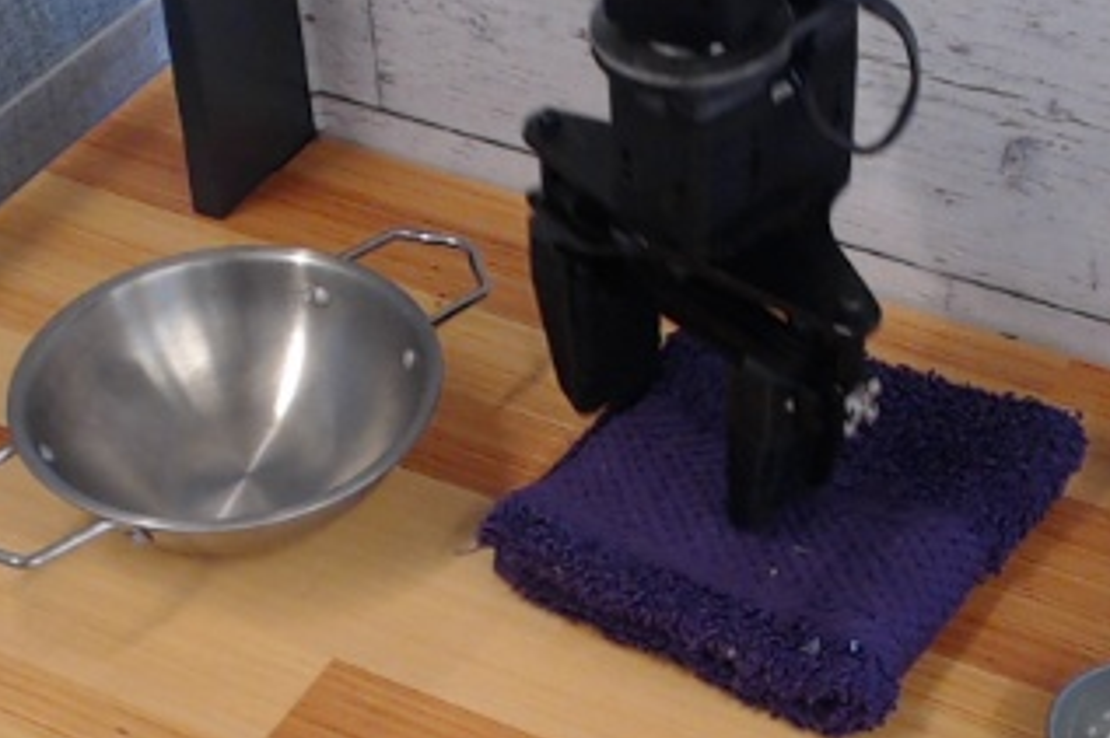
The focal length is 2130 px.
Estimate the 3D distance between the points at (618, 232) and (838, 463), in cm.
7.1
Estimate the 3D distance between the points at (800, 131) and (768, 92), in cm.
1.6
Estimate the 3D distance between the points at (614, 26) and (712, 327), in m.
0.072
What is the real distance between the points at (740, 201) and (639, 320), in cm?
7.1
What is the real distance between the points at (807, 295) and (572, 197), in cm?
7.2
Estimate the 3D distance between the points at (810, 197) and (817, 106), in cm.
2.2
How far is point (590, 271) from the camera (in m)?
0.478
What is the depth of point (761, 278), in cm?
43.2
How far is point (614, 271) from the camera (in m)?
0.476
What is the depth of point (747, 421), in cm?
44.7
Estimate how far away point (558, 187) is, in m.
0.474
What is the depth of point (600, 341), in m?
0.494
